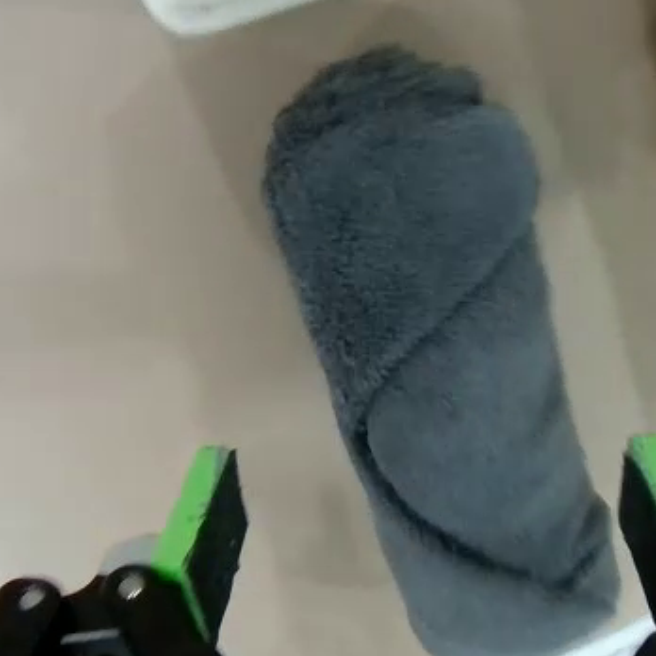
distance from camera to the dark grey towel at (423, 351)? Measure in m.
0.176 m
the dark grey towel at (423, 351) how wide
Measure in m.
0.067 m
